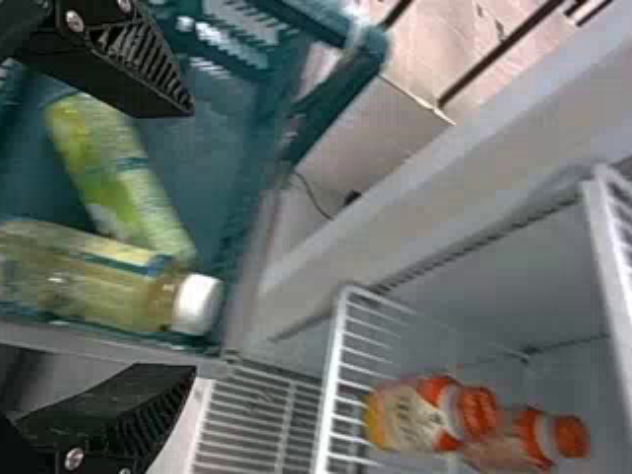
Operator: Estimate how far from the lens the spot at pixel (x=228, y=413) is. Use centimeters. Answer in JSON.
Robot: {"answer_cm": 89.3}
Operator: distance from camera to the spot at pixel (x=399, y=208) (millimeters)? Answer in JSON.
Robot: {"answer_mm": 355}
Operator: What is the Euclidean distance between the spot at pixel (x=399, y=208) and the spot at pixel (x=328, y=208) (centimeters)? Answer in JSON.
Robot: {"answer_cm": 111.2}
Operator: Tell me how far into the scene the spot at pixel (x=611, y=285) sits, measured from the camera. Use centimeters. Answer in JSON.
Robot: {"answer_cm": 22.2}
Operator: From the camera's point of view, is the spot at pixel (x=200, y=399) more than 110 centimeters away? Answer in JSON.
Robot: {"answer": false}
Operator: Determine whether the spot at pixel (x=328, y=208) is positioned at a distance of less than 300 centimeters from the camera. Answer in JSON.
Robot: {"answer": true}
